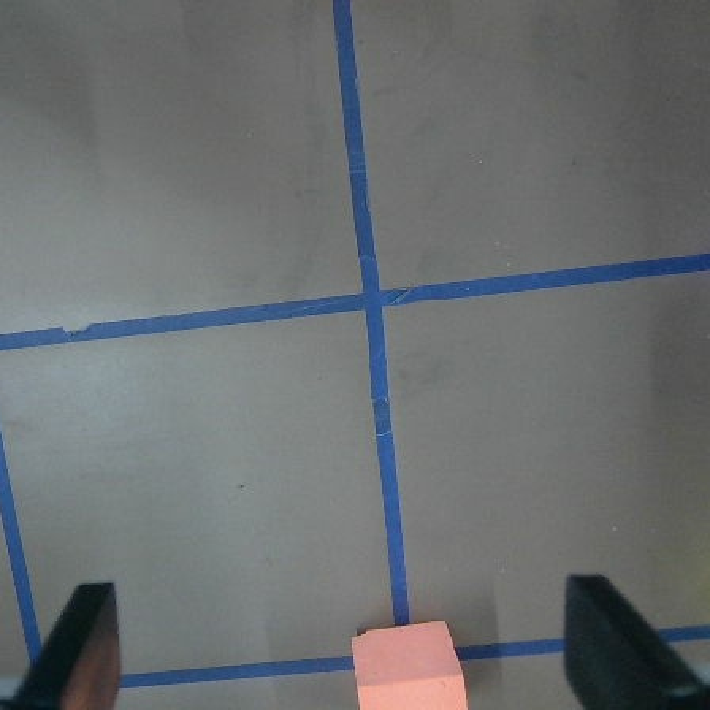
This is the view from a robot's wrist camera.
After going 8 inches forward, am I still short of the grid at 371,298?
[1] Yes
[2] No
1
how much do we translate the arm in the plane perpendicular to the gripper's axis to target the grid at 371,298
[1] 1.6 inches to the right, then 1.8 inches up
[2] 1.6 inches to the left, then 1.8 inches up
[3] 1.6 inches to the right, then 1.8 inches down
[4] 1.6 inches to the left, then 1.8 inches down
1
